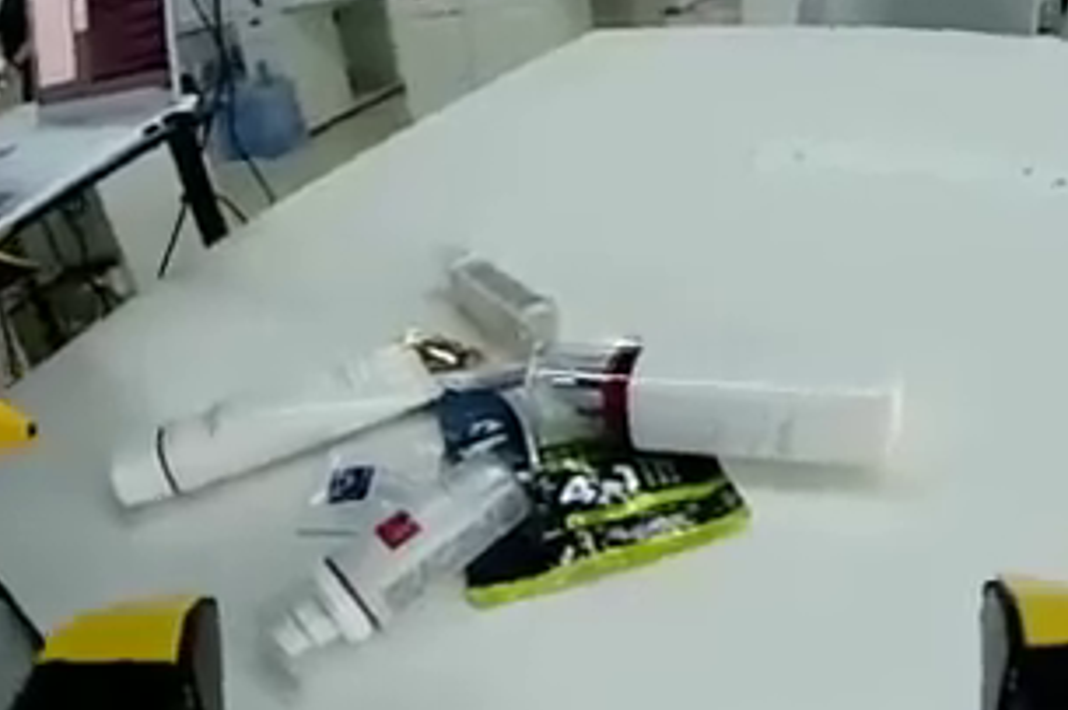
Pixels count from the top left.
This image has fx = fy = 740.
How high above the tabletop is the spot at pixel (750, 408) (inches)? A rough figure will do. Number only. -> 1
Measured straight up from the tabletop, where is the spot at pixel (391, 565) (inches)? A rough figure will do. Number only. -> 1
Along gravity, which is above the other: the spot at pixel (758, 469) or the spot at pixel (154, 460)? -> spot at pixel (154, 460)
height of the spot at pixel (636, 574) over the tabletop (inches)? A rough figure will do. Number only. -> 0
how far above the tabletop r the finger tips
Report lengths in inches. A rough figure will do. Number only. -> 5
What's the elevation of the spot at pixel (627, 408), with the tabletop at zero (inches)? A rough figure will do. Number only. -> 1
